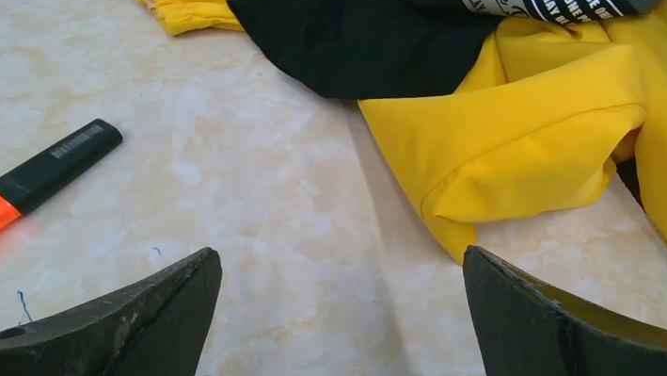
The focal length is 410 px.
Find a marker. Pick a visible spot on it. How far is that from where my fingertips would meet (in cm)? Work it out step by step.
Where the fingertips would meet: at (342, 256), depth ≈ 14.9 cm
Marker: at (10, 197), depth ≈ 22.2 cm
Ahead = object depth - fingertip depth = 22.2 - 14.9 = 7.3 cm
Right of the fingertips ≈ -18.5 cm
Down from the fingertips ≈ -2.2 cm
Total distance = sqrt(ahead^2 + right^2 + down^2) = sqrt(7.3^2 + (-18.5)^2 + (-2.2)^2) = 20.0 cm
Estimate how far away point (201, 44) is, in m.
0.34
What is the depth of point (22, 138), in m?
0.27
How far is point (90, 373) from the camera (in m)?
0.07
